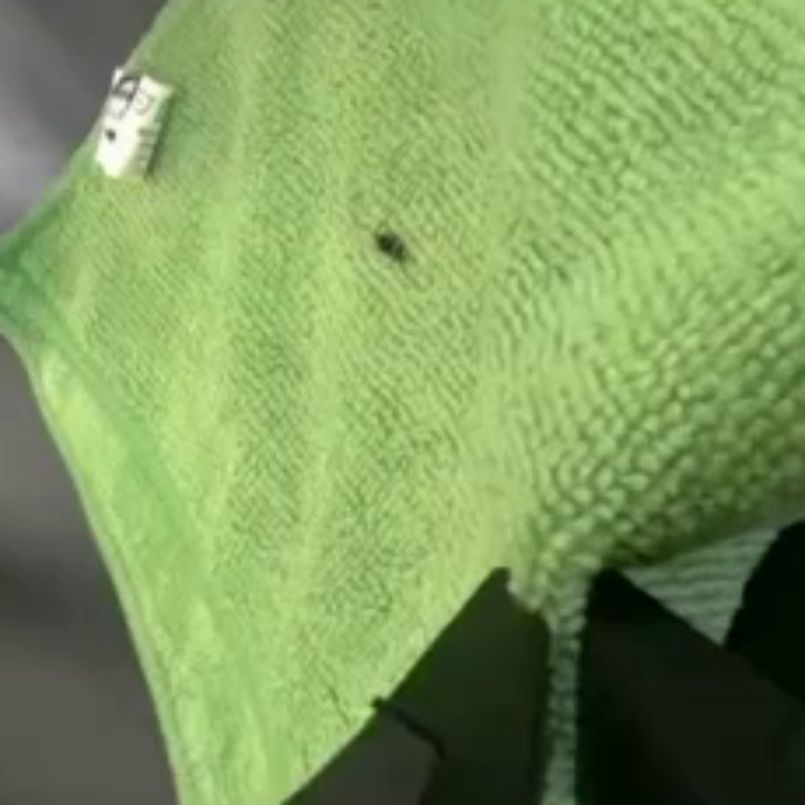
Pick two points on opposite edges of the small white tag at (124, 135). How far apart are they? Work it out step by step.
Physical size ~ 2.4 cm
Endpoints: (111, 178), (145, 75)
Size in the image = sqrt((145 - 111)**2 + (178 - 75)**2) = 108 px
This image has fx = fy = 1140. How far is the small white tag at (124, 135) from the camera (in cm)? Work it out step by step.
Distance from the camera = focal length * physical size / size in the image = 1140 * 2.4 / 108 = 25.3 cm
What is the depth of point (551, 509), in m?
0.10
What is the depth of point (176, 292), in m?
0.23
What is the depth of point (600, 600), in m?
0.10
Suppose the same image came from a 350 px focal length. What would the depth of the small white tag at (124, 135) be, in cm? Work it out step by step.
Distance from the camera = focal length * physical size / size in the image = 350 * 2.4 / 108 = 7.8 cm
